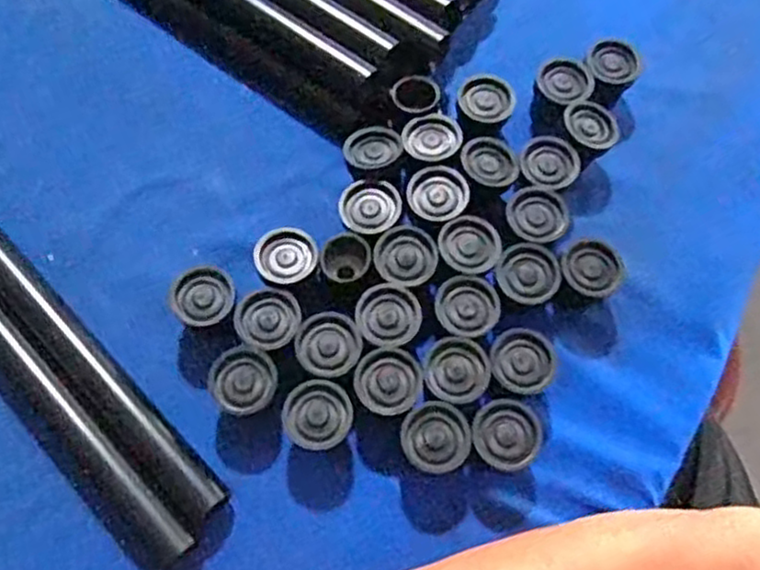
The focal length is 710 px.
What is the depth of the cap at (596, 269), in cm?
41.3
